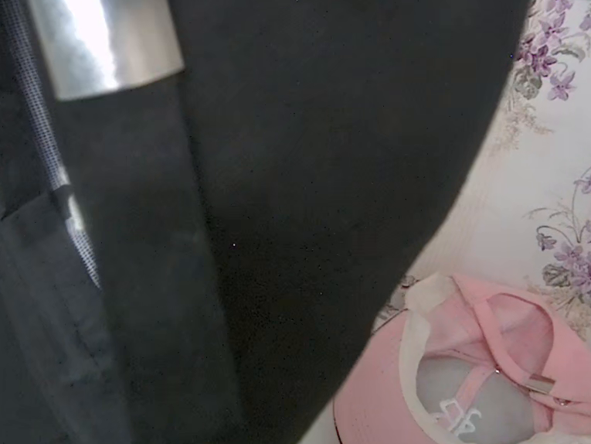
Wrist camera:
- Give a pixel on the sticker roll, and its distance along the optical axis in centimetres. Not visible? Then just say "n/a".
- n/a
- What is the distance between the camera and the point at <483, 237> in centimetres? No need to be exact.
- 59 centimeters.
